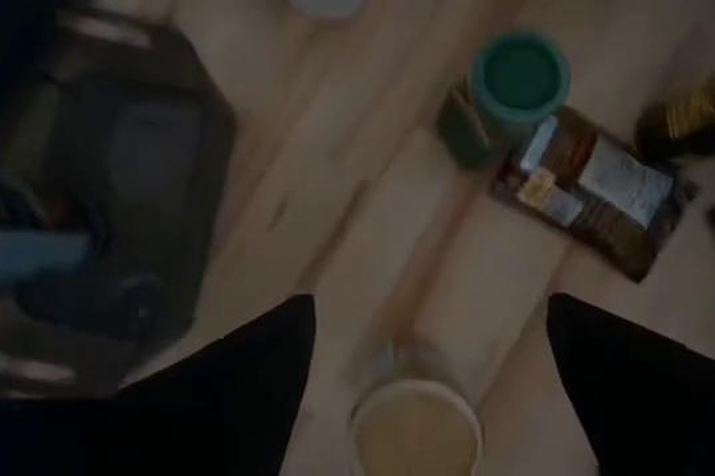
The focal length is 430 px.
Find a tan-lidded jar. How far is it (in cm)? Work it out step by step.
Pixel: (415, 426)
Edge pixels: (351, 427), (479, 427)
Apparent span = 479 - 351 = 128 px
Physical span ≈ 5.4 cm
Distance = focal length × physical span / apparent span = 430 × 5.4 / 128 = 18.1 cm
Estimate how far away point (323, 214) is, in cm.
29.0
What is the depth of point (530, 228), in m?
0.294
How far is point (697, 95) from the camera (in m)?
0.244
